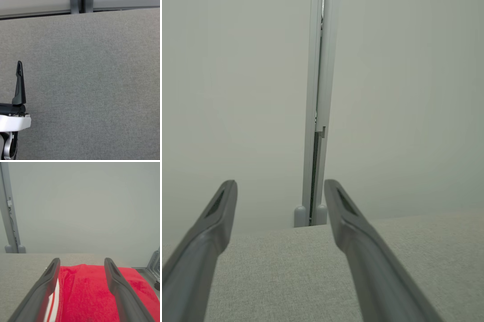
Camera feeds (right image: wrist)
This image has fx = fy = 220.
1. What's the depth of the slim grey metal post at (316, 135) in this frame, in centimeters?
~69.1 cm.
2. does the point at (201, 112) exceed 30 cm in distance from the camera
Yep.
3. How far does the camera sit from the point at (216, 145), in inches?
~22.6 in.
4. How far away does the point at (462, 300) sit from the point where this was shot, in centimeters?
~26.8 cm.
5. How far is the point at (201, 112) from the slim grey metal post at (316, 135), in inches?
~13.2 in.
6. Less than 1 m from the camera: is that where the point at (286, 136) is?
Yep.
